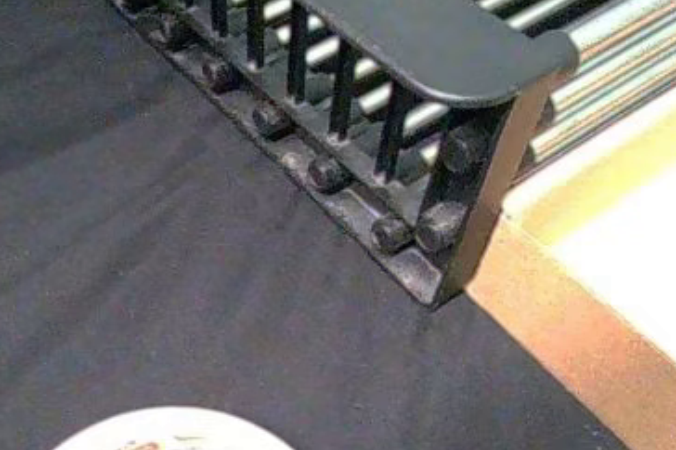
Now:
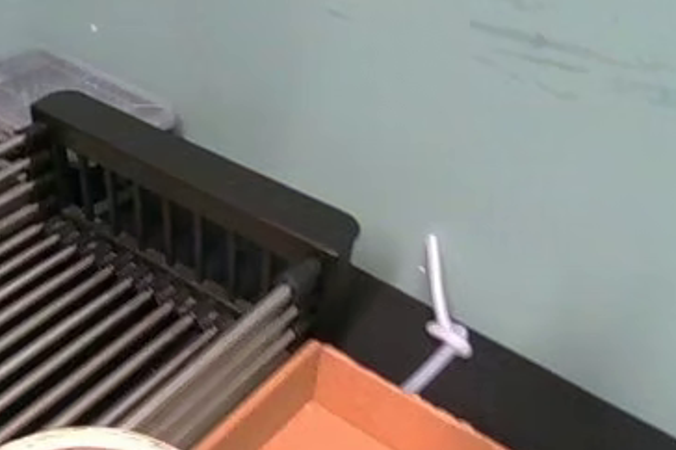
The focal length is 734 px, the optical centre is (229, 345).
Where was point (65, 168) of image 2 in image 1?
out of view
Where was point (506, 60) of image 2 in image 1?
out of view
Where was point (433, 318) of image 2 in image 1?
out of view
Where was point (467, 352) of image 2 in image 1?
out of view
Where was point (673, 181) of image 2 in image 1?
out of view
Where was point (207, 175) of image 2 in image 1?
out of view
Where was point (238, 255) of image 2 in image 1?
out of view
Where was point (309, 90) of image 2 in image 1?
out of view
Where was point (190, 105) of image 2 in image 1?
out of view
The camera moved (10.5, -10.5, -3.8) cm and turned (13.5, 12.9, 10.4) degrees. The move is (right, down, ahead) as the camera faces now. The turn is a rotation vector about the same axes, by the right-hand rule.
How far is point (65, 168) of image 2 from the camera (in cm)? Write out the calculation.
Match in image 1: out of view, so can't triangulate
Depth ≈ 44.5 cm
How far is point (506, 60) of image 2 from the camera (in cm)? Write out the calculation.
Match in image 1: out of view, so can't triangulate
Depth ≈ 33.6 cm
